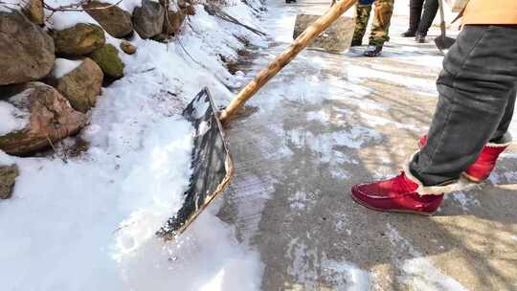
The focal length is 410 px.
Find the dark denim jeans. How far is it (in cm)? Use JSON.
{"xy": [470, 103], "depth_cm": 108.9}
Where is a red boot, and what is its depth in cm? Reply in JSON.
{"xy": [397, 196], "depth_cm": 132.0}
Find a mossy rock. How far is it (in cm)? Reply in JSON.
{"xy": [108, 61], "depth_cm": 170.0}
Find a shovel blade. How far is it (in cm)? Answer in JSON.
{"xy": [201, 165], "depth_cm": 131.0}
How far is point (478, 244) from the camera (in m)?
1.232
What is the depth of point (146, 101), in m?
1.732
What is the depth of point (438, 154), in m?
1.181
